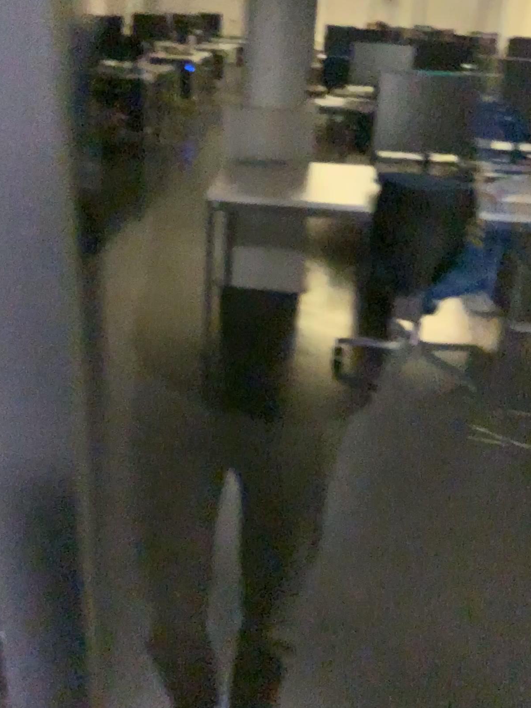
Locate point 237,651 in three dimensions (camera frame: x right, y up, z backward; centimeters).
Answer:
(-7, -70, -170)

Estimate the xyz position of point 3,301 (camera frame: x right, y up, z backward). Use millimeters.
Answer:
(-132, 27, -355)

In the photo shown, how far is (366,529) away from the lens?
220 cm

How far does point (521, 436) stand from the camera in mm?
2751

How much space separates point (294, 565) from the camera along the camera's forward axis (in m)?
1.15

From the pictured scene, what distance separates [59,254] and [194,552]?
57.9 inches

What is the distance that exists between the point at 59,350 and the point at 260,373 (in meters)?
0.59

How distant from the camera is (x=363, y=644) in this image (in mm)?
1800

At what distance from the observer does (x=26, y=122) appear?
0.35 m

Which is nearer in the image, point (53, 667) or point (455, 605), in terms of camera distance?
point (53, 667)

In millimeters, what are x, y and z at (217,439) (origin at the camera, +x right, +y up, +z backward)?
(-72, -129, -1073)

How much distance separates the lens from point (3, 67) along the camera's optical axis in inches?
12.6

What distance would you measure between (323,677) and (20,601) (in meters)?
1.44

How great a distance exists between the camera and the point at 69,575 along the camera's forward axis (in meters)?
0.47

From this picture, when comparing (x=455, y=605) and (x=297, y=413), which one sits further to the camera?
(x=455, y=605)

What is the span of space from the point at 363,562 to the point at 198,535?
0.81 m

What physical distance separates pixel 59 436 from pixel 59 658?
6.0 inches

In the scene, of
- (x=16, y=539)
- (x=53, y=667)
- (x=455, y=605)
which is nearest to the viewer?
(x=16, y=539)

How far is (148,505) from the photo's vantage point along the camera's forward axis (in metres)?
2.19

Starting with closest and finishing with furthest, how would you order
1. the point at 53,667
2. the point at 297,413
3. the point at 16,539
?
the point at 16,539, the point at 53,667, the point at 297,413

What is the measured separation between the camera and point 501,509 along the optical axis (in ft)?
7.64

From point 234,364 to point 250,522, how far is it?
3.31ft
